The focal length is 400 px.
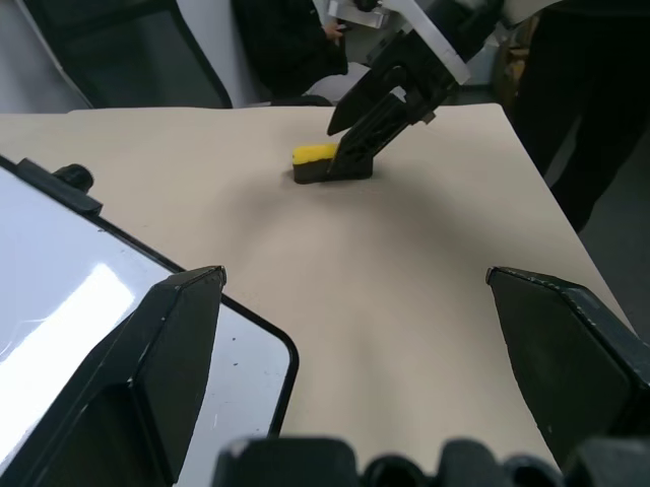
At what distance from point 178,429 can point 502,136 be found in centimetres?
41.0

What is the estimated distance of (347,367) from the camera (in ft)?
0.629

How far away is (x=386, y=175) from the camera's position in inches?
13.69

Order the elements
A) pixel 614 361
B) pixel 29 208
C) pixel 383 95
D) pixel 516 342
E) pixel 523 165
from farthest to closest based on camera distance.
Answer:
pixel 523 165
pixel 383 95
pixel 29 208
pixel 516 342
pixel 614 361

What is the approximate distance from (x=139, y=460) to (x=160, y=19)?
1.026 m

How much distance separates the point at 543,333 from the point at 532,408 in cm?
1.6

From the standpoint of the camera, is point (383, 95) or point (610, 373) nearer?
point (610, 373)

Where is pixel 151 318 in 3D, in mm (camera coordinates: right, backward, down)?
(-29, -67, 12)

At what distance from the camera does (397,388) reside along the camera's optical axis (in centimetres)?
18.4

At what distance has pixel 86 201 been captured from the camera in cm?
16.6

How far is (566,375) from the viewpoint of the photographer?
71 millimetres

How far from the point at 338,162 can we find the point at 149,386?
26.3 cm

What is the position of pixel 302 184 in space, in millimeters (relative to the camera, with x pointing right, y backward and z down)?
(-20, -346, -53)

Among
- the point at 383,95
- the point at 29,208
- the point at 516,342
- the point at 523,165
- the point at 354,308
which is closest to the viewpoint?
the point at 516,342

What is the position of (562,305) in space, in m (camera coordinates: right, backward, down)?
(0.043, -0.073, 0.011)

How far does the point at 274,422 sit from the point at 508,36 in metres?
0.257

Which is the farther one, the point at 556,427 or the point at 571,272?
the point at 571,272

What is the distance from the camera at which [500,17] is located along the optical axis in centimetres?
23.7

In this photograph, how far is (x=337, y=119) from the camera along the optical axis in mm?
319

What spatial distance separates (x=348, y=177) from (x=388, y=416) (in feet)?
0.697

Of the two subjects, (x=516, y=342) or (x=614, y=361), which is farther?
(x=516, y=342)

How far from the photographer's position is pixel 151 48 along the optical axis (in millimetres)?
862

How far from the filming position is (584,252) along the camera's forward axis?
0.866 ft
